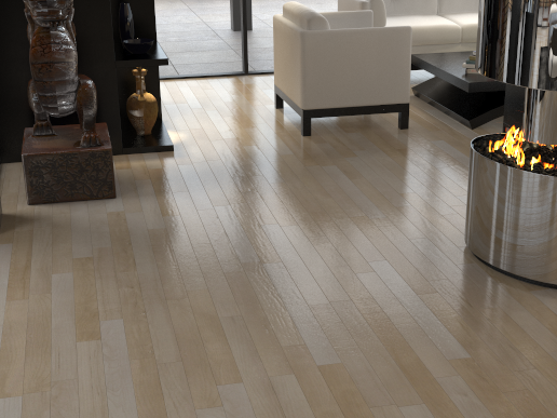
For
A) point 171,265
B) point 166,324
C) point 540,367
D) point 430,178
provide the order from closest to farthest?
1. point 540,367
2. point 166,324
3. point 171,265
4. point 430,178

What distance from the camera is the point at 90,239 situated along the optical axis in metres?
5.03

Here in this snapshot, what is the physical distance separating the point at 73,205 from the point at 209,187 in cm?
83

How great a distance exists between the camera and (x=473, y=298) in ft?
13.8

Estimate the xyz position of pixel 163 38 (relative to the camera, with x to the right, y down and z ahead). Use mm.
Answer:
(-1071, -1580, 9035)

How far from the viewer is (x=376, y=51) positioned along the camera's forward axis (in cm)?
691

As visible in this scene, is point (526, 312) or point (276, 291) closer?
point (526, 312)

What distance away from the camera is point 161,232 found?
16.7ft

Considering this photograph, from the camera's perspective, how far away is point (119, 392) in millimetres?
3473

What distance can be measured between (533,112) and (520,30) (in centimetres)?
42

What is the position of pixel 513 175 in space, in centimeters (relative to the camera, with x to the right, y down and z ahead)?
(105, -15, 428)

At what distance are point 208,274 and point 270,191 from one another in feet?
4.33

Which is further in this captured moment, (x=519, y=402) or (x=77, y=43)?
(x=77, y=43)

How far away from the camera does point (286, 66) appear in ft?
24.0

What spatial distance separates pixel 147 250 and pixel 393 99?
2847 mm

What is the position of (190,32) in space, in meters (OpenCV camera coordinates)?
(-0.82, -1.64, 9.07)

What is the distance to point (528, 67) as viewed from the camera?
410 cm

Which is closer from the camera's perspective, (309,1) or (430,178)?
(430,178)

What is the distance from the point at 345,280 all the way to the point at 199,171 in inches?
79.7

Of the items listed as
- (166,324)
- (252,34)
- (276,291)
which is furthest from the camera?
(252,34)

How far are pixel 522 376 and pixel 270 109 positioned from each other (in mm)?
4650

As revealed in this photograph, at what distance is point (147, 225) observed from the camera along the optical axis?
17.1 feet

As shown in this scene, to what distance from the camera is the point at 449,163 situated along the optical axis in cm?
626
